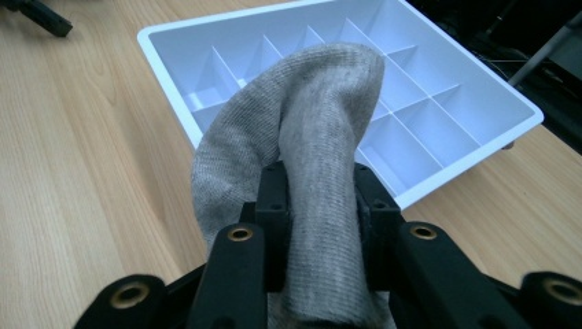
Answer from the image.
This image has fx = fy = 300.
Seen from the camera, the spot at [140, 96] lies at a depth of 31.5 cm.
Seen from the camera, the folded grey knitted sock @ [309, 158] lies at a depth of 8.4 cm.
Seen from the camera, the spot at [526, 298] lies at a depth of 5.8 cm.
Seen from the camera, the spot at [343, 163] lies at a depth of 8.4 cm.
